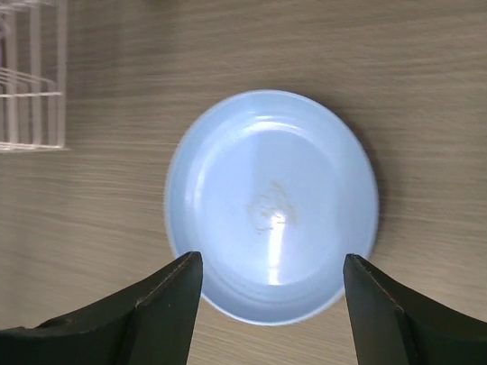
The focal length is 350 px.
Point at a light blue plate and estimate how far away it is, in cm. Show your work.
Pixel: (271, 189)
Edge pixels: (208, 111), (335, 300)
Size in the image = sqrt((335 - 208)^2 + (300 - 111)^2) = 228 px
Physical size: about 19.1 cm
Depth = focal length * physical size / size in the image = 350 * 19.1 / 228 = 29.3 cm
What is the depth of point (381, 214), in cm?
27.7
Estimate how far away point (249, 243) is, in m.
0.326
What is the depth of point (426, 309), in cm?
8.5
